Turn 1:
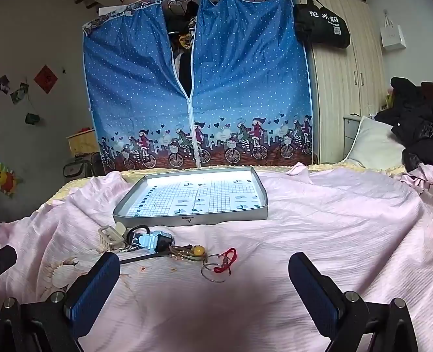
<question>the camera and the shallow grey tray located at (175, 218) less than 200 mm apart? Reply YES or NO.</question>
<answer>NO.</answer>
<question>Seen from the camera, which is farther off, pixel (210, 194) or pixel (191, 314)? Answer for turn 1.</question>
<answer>The farther one is pixel (210, 194).</answer>
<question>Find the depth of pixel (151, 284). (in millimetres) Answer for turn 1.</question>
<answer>Looks like 225 mm.</answer>
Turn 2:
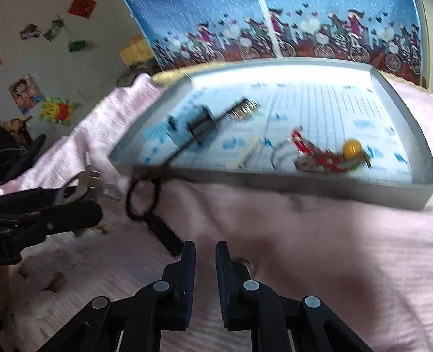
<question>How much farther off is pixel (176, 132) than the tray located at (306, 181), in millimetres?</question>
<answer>Around 76 mm, I think.</answer>
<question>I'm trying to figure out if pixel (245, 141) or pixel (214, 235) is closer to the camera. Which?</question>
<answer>That would be pixel (214, 235).</answer>
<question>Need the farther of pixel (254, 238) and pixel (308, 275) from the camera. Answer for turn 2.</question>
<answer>It's pixel (254, 238).</answer>
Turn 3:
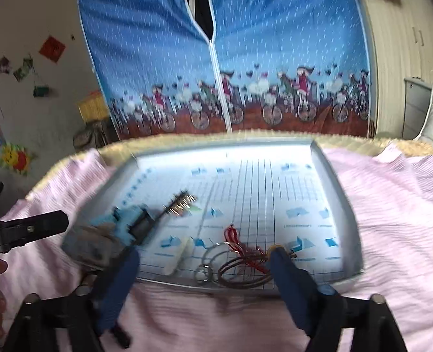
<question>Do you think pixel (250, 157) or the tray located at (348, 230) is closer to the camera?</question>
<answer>Looks like the tray located at (348, 230).</answer>
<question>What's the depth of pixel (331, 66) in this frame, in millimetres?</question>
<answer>I'd say 700 mm.</answer>
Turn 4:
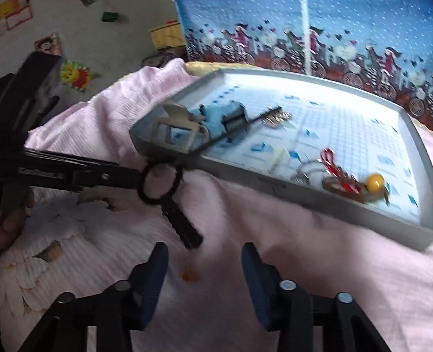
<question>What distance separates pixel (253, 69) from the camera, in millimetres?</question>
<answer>About 333 mm from the camera.</answer>
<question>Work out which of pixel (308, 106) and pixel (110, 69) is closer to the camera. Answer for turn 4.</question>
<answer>It looks like pixel (308, 106) is nearer.</answer>
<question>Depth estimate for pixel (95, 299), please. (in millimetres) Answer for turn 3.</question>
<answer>The camera is 55 mm from pixel (95, 299).</answer>
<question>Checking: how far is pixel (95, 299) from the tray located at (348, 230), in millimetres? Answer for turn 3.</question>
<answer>approx 210 mm</answer>
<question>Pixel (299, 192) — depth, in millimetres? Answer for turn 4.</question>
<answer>Around 140 mm.</answer>
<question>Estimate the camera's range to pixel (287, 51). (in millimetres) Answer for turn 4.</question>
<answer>Approximately 786 mm.</answer>
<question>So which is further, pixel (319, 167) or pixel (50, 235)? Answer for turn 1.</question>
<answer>That's pixel (319, 167).</answer>
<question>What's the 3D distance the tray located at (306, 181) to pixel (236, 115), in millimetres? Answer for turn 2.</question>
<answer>I get 147 mm.</answer>
